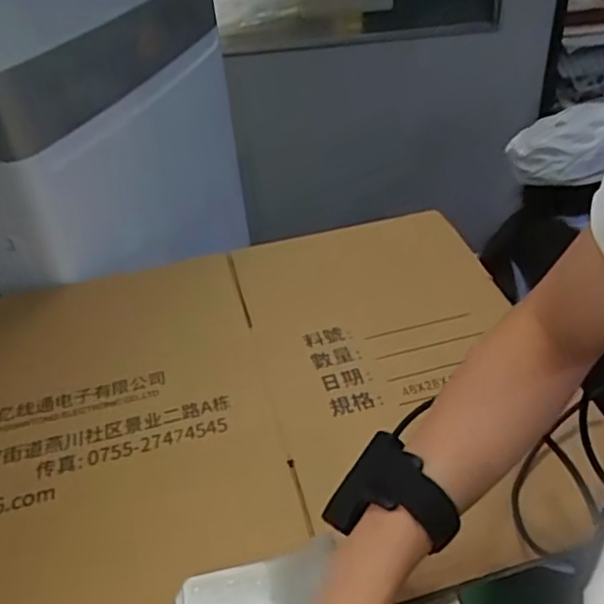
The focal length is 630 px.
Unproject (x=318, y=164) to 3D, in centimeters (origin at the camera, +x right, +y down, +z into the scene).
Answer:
(3.3, -27.3, 125.2)

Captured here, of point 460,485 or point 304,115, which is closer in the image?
point 460,485

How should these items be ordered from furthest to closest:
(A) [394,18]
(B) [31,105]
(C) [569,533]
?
(A) [394,18] > (B) [31,105] > (C) [569,533]

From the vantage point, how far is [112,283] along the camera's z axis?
2.299ft

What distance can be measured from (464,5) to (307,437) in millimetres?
1021

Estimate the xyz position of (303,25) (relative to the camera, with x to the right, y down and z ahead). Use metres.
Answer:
(0.002, -0.456, 1.044)

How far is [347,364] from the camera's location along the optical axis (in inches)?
23.79

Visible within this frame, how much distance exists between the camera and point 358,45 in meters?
1.085

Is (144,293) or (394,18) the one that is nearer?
(144,293)

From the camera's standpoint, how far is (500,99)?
4.157ft

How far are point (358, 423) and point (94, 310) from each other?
31.1 cm

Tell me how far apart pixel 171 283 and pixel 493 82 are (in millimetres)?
849

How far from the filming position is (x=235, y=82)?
1.076m

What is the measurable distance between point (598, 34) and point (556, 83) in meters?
0.114

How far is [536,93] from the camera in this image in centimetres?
129.1

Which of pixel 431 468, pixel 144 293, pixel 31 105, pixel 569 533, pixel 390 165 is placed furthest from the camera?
pixel 390 165

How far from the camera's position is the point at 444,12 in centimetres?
121.3

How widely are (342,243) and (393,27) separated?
0.591 m

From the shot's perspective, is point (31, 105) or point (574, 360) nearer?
point (574, 360)

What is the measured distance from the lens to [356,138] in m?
1.227

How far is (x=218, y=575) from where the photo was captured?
43.6 centimetres

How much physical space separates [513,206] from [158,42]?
82.9cm

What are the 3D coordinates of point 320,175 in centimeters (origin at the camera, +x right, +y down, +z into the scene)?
(3.7, -25.6, 127.2)
